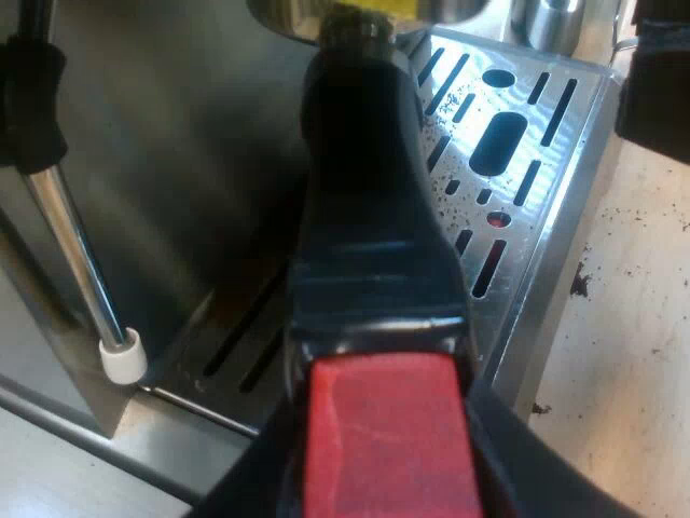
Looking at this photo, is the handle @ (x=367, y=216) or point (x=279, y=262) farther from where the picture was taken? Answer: point (x=279, y=262)
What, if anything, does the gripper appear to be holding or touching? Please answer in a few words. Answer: A black handle.
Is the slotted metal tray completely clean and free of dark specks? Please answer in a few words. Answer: No, it is not.
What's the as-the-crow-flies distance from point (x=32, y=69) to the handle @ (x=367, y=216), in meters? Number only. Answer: 0.089
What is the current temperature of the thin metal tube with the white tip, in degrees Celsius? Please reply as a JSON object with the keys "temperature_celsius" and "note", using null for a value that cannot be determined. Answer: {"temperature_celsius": null, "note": "The temperature of the metal tube cannot be determined from a photo."}
